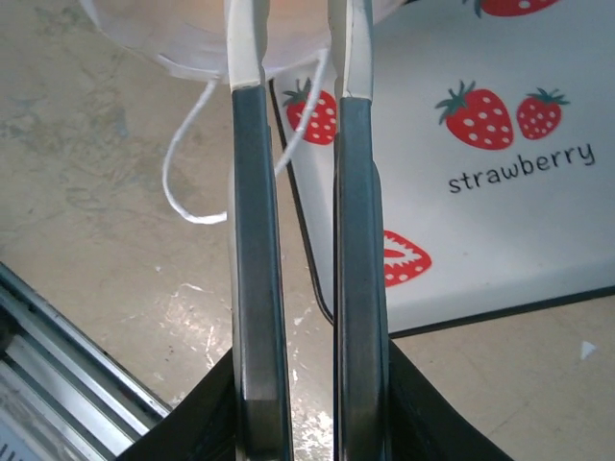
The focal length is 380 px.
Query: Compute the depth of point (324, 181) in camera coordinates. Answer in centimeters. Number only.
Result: 31.9
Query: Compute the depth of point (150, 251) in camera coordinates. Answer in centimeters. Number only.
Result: 34.7
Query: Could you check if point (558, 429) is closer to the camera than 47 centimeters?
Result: Yes.
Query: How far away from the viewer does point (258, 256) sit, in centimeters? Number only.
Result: 7.6
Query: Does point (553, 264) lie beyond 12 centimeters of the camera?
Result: Yes.
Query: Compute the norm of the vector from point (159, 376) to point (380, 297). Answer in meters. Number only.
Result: 0.318
